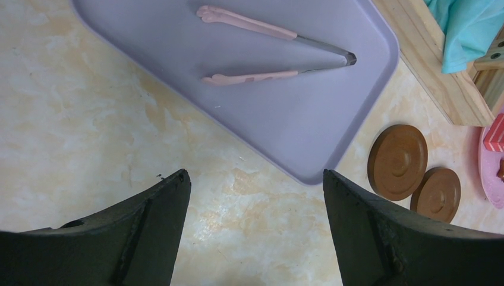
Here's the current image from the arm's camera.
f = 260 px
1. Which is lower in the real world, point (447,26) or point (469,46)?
point (469,46)
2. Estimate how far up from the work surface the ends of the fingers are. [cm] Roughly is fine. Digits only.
12
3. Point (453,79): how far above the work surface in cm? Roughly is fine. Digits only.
5
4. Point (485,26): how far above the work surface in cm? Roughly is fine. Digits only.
3
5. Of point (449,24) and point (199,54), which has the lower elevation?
point (199,54)
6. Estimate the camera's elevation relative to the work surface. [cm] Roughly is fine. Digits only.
25
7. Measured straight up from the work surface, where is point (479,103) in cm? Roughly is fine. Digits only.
5
